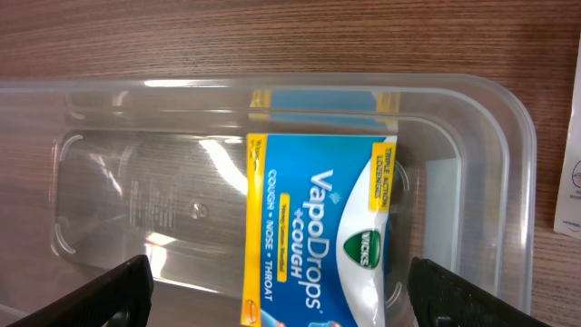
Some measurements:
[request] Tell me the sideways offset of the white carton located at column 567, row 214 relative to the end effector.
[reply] 147 millimeters right
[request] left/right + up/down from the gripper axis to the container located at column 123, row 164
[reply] 131 millimeters left, 27 millimeters down
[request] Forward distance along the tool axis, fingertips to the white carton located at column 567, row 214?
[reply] 58 millimeters
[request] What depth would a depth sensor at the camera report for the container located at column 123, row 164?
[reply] 233 millimeters
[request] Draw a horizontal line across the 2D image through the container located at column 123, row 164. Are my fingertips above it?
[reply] no
